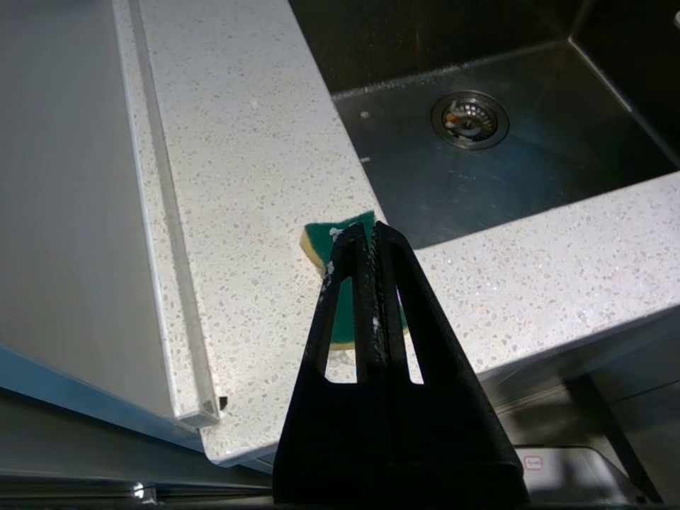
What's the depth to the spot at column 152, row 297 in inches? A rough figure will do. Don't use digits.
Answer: eleven inches
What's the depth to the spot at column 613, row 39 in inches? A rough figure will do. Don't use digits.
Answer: twenty-seven inches
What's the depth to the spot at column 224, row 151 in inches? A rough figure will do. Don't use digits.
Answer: sixteen inches
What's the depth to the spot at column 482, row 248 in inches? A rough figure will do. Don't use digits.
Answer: fourteen inches
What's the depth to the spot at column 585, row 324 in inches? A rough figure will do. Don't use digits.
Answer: thirteen inches
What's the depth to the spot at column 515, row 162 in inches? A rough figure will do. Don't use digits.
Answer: twenty-six inches
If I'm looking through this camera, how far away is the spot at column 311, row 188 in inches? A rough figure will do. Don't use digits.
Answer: fifteen inches
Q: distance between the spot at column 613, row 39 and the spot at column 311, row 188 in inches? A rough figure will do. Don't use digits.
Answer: twenty-four inches
